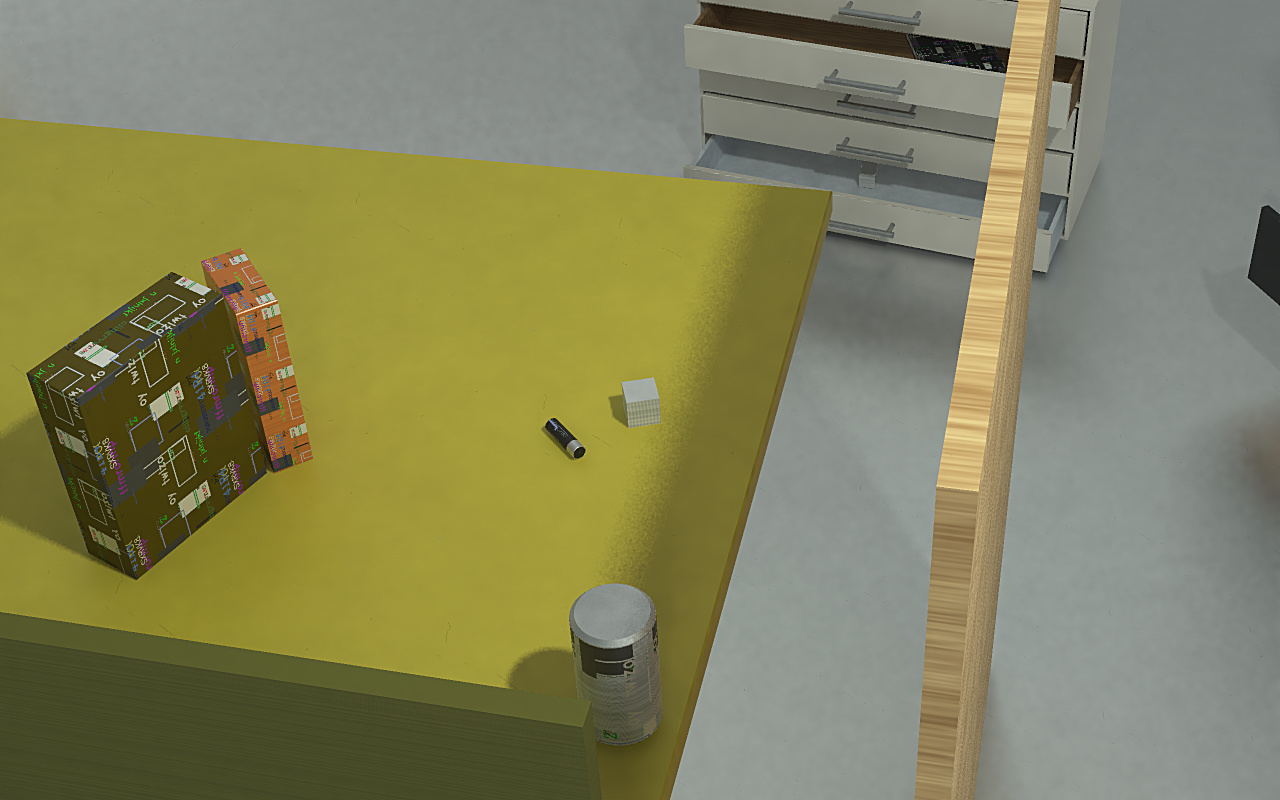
In this image, the depth of the box @ [262, 358] is roughly 1.6 m.
In this image, the depth of the point at [764, 505] is roughly 2.7 m.
In this image, the depth of the point at [170, 437] is roughly 1.6 m.
In this image, the depth of the battery @ [565, 438] is roughly 1.7 m.
In this image, the depth of the cube @ [641, 402] is roughly 1.7 m.
In this image, the depth of the can @ [618, 662] is roughly 1.4 m.
In this image, the depth of the point at [211, 449] is roughly 1.6 m.
